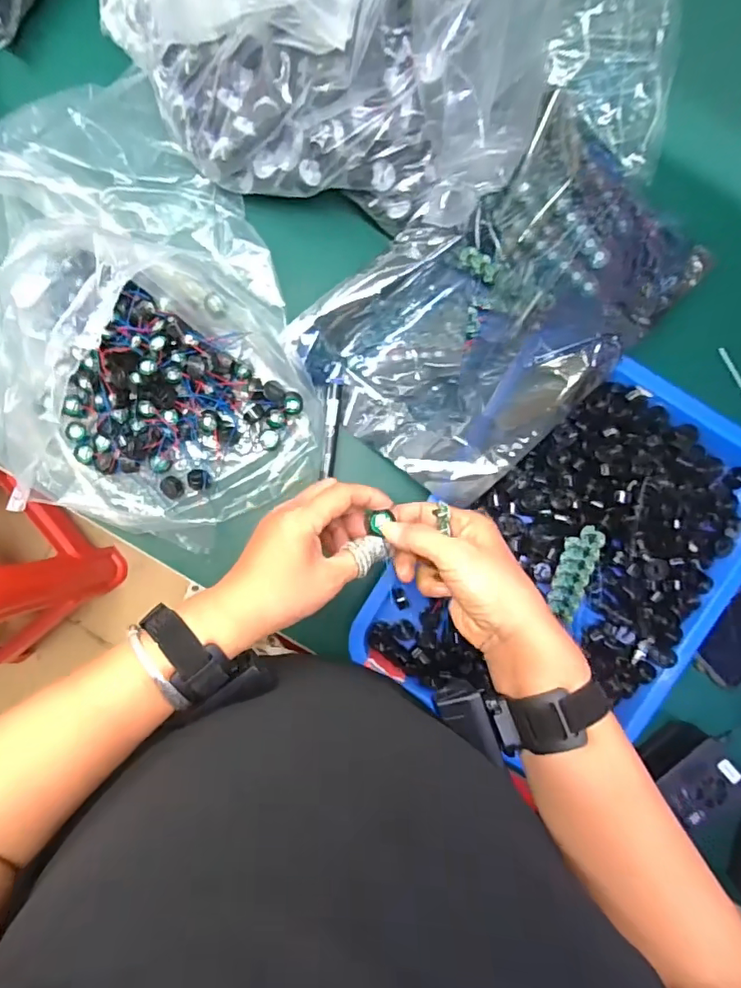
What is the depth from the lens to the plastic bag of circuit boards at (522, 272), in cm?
47.2
